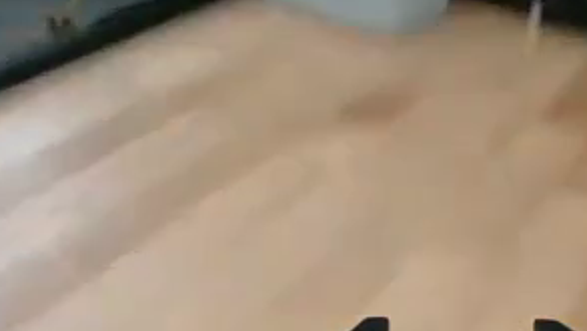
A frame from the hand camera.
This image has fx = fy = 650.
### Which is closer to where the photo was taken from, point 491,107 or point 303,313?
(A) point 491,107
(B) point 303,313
B

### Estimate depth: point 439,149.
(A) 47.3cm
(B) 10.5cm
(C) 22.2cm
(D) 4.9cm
A

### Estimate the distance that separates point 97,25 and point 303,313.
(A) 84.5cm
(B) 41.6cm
B

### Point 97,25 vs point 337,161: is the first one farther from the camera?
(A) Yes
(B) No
A

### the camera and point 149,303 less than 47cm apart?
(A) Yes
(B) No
A

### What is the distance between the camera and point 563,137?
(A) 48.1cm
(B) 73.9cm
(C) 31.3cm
A

